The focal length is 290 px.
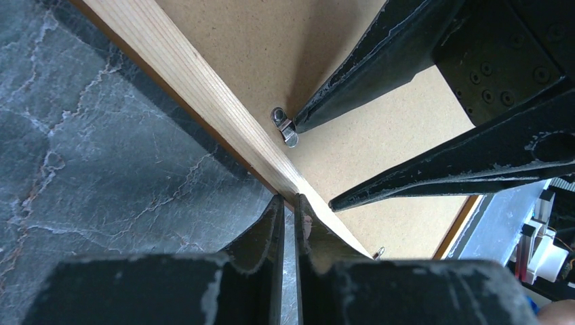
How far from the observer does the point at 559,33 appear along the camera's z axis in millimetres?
89

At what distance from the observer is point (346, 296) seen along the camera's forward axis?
32 mm

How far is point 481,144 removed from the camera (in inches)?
3.44

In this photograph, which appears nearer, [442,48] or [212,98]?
[212,98]

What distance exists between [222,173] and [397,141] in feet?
0.44

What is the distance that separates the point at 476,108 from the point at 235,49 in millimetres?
111

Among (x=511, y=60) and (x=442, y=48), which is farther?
(x=442, y=48)

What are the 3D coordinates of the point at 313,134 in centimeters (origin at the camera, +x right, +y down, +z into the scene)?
(1.2, -1.5, 15.7)

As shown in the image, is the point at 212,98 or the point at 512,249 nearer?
the point at 212,98

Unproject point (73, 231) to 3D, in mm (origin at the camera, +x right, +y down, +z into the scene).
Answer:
(-81, 25, 107)

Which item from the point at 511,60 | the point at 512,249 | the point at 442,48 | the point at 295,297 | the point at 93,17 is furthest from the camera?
the point at 512,249

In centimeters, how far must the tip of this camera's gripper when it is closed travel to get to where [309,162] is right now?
2.5

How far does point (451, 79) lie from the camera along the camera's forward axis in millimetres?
140

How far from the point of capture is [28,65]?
86 mm

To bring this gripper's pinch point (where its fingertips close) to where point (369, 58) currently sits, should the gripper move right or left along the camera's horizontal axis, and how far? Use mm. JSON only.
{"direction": "right", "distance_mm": 32}

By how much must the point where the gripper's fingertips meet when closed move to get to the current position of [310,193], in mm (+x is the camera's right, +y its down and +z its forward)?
(12, -3, 4)

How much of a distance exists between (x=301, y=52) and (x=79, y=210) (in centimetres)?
11.0

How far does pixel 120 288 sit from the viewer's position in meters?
0.03

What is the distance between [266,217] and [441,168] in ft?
0.20

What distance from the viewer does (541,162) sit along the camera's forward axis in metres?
0.08

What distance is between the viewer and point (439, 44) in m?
0.12

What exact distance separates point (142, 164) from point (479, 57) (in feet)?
0.47

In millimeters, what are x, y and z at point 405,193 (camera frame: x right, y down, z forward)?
(47, 13, 121)

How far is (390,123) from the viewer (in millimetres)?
201

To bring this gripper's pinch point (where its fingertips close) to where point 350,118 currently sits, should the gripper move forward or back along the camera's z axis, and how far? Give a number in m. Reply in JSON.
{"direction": "forward", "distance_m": 0.023}

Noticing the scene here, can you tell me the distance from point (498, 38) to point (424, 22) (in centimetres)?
3.1

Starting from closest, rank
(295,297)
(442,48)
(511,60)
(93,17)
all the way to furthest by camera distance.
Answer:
1. (93,17)
2. (511,60)
3. (442,48)
4. (295,297)
